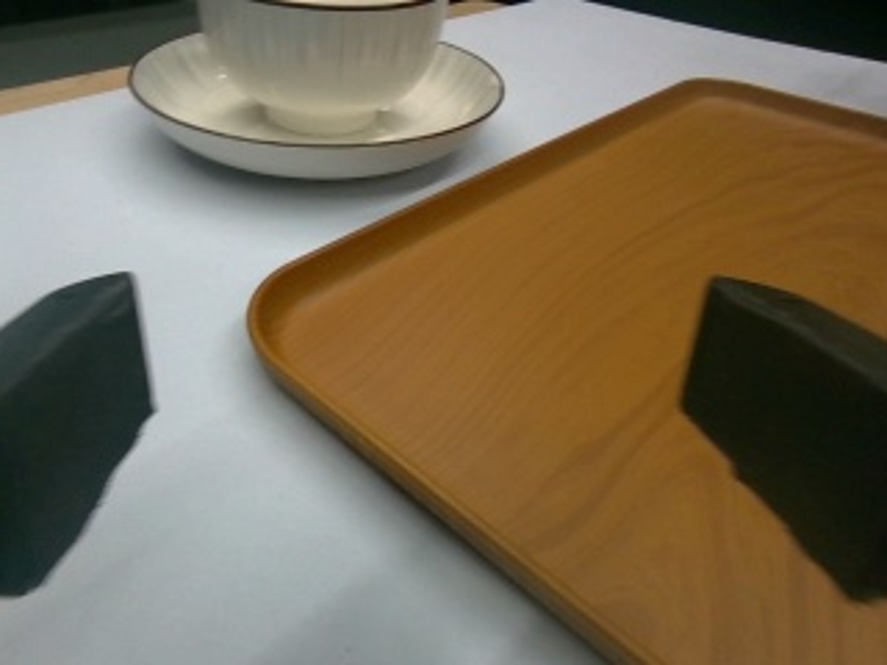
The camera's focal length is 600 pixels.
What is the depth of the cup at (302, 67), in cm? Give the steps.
Real span ≈ 8.8 cm
Endpoints: (225, 67), (425, 67)
Span in the image = 425 − 225 = 200 px
Depth = focal length × real span ÷ span in the image = 600 × 8.8 ÷ 200 = 26.4 cm
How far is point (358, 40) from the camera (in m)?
0.239
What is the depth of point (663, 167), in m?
0.299
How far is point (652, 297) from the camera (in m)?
0.211
